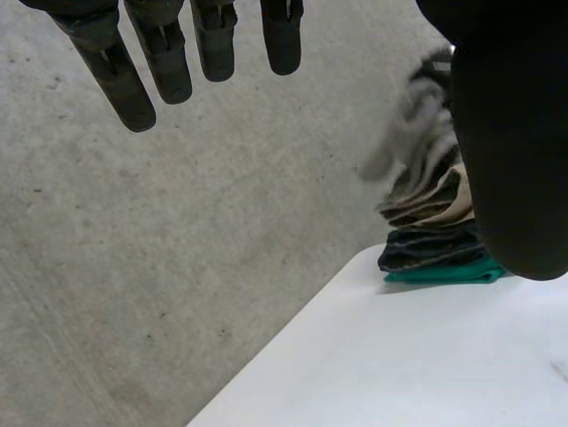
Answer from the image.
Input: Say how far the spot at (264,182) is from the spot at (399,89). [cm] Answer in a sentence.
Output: The direct distance between the spot at (264,182) and the spot at (399,89) works out to 71.7 centimeters.
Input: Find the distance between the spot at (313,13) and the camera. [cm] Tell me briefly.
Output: The spot at (313,13) is at a depth of 109.6 centimeters.
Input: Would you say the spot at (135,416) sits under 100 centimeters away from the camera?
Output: yes
